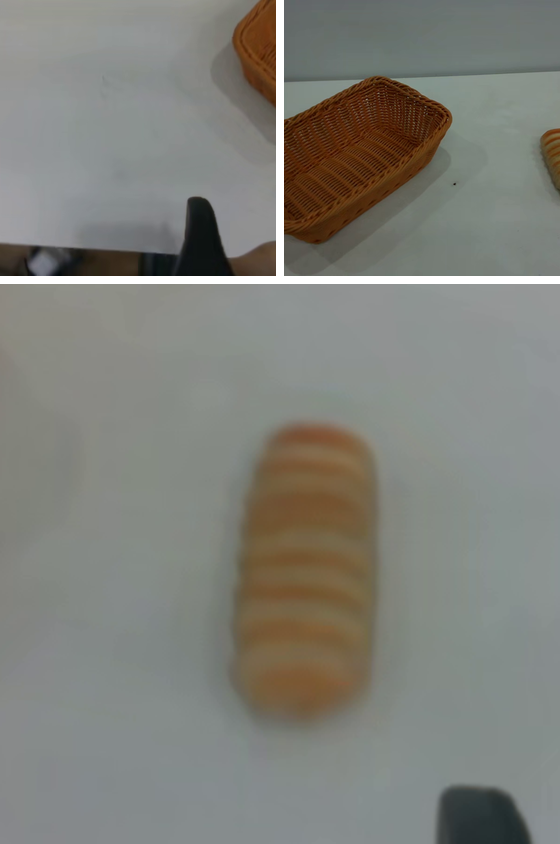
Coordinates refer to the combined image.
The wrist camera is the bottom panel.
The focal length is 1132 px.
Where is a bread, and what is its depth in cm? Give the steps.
Pixel: (308, 572)
Edges: (300, 718), (313, 424)
Size in the image = √((313 - 300)² + (718 - 424)²) = 294 px
Physical size ≈ 14.1 cm
Depth = focal length × physical size / size in the image = 1132 × 14.1 / 294 = 54.3 cm
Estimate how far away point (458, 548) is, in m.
0.56
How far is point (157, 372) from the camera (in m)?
0.61
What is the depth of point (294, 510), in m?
0.52
